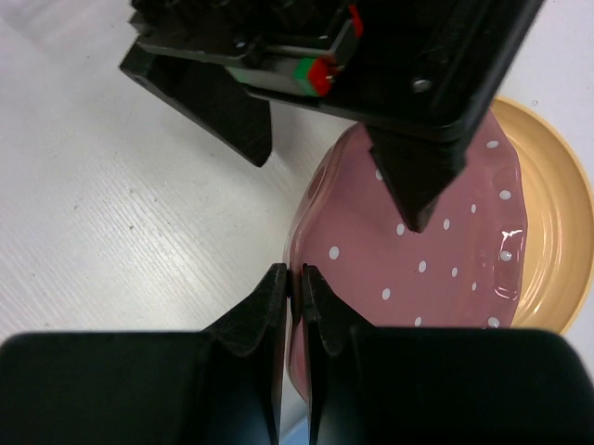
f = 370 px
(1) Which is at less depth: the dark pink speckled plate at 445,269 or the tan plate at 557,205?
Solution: the dark pink speckled plate
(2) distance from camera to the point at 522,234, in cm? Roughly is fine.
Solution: 24 cm
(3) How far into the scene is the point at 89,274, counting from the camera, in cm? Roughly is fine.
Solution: 25 cm
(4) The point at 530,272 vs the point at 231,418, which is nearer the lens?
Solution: the point at 231,418
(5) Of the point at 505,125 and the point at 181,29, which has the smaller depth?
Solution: the point at 181,29
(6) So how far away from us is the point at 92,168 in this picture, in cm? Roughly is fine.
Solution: 25 cm
